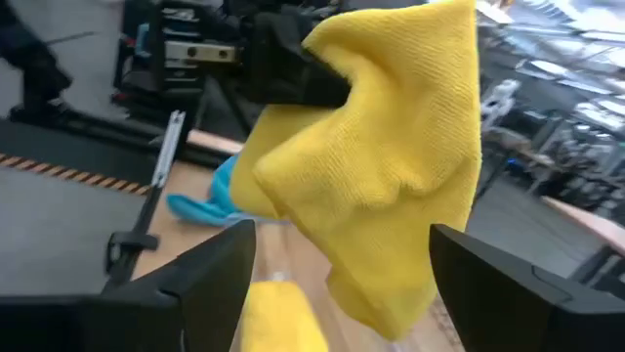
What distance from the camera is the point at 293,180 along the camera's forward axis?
0.539ft

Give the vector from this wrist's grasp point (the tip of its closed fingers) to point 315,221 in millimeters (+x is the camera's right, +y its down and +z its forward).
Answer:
(-10, 6, 64)

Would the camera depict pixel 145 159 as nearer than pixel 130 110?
Yes

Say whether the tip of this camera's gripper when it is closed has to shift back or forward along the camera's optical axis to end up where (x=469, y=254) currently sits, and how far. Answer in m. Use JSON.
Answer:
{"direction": "back", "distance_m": 0.027}

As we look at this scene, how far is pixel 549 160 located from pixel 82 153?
5720 mm

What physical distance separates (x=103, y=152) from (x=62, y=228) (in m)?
1.061

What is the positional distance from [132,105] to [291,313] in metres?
2.447

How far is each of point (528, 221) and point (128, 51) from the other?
4754mm

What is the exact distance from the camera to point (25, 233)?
1255mm

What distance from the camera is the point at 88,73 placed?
105.87 inches

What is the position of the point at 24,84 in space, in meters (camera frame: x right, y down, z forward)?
(-0.498, -0.159, 0.537)

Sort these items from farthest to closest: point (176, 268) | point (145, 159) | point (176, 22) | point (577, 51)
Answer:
point (577, 51), point (145, 159), point (176, 22), point (176, 268)

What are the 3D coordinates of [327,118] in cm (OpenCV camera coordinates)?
(0.7, -3.2, 17.2)

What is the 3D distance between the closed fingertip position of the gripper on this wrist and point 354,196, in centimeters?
5.7

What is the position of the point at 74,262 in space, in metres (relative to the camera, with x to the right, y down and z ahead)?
(-0.949, 0.337, 1.236)

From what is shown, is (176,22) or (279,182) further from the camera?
(176,22)

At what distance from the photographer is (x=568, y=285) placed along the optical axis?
6.5 centimetres

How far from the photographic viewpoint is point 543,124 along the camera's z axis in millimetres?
4607

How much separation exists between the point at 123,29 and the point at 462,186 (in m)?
2.502

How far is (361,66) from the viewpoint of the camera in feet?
0.559

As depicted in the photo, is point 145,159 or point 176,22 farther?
point 145,159

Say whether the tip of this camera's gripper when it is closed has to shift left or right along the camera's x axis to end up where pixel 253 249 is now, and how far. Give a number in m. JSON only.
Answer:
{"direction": "left", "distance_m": 0.030}

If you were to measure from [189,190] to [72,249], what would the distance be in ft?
3.455

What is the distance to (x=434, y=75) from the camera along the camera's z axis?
0.153 metres

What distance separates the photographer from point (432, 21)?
150mm

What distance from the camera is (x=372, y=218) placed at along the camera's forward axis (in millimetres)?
174

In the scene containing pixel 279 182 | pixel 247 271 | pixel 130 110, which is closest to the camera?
pixel 247 271
